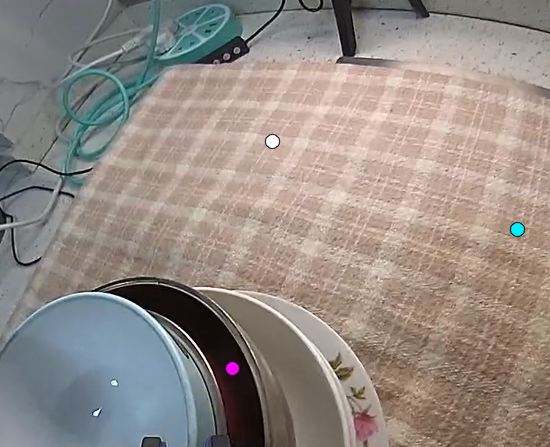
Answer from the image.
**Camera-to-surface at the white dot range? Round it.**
Roughly 34 cm

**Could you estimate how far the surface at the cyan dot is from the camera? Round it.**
Roughly 23 cm

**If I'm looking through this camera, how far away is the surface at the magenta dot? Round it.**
Roughly 13 cm

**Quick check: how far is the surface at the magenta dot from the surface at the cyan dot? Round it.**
Roughly 19 cm

